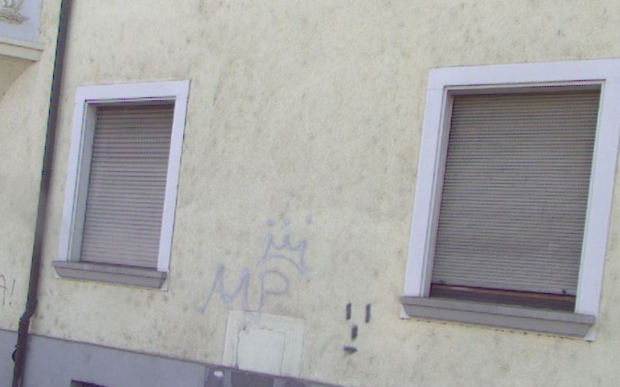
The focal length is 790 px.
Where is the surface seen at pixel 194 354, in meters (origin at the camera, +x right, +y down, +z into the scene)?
(-1.15, 1.53, 7.72)

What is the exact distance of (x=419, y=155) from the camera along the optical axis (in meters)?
7.13

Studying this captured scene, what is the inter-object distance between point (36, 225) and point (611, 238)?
5906mm

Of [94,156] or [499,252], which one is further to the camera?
[94,156]

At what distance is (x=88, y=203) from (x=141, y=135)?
97 centimetres

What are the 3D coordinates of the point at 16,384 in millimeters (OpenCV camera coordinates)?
(-3256, 2008, 8343)

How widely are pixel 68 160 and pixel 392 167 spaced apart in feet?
12.4

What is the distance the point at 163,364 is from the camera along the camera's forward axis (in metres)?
7.77

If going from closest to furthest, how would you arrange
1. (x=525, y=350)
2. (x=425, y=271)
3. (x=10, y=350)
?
(x=525, y=350) < (x=425, y=271) < (x=10, y=350)

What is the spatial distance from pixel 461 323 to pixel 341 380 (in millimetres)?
1188

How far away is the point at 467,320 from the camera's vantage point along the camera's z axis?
6.63 m

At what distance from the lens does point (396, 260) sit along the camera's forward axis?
7.05 meters

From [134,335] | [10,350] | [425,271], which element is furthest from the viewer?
[10,350]

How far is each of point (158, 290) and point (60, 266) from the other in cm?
129

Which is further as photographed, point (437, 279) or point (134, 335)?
point (134, 335)

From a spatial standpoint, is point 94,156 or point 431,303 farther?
point 94,156

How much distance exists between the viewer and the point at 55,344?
27.6 feet

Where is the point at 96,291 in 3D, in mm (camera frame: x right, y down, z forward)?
(-2302, 996, 8348)

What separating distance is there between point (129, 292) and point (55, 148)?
1.94 metres

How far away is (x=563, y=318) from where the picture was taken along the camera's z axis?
6.27 metres

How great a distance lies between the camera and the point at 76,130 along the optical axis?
885 cm

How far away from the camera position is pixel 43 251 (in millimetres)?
8673

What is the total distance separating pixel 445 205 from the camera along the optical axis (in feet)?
23.4
